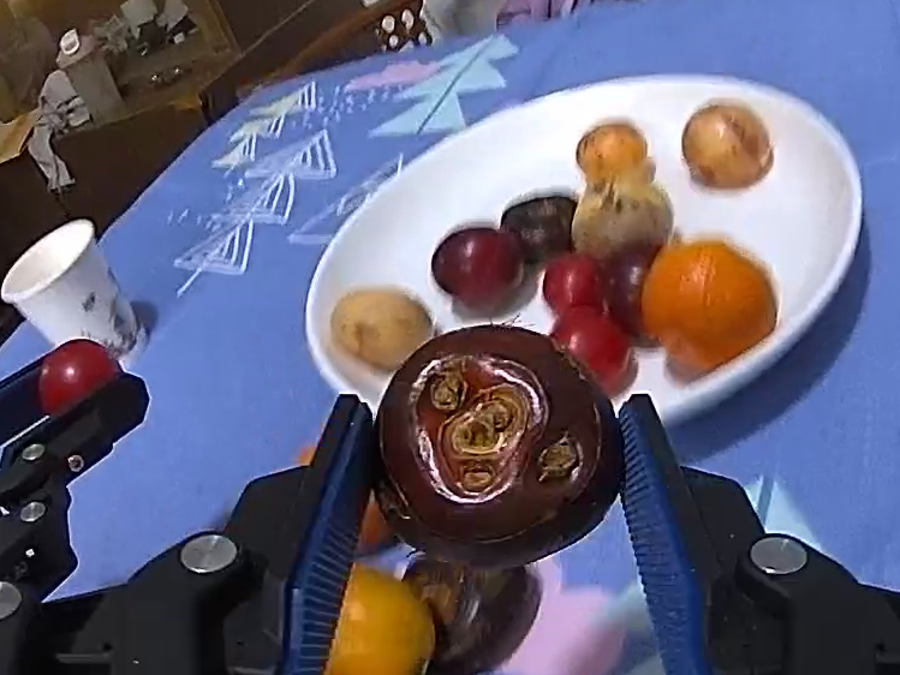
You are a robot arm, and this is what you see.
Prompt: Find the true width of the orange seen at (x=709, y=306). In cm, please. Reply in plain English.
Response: The orange seen at (x=709, y=306) is roughly 4.2 centimeters across.

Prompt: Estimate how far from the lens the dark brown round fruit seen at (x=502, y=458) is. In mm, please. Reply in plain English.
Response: Seen from the camera, the dark brown round fruit seen at (x=502, y=458) lies at a depth of 109 millimeters.

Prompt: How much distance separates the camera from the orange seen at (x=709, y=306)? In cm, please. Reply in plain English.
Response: Looking through the camera, the orange seen at (x=709, y=306) is about 22.9 centimeters away.

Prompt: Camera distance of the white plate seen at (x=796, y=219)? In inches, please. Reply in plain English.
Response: From where the picture was taken, the white plate seen at (x=796, y=219) is about 12.4 inches away.

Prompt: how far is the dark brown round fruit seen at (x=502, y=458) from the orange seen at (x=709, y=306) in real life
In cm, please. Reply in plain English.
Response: The dark brown round fruit seen at (x=502, y=458) lies at a distance from the orange seen at (x=709, y=306) of about 13.8 centimeters.

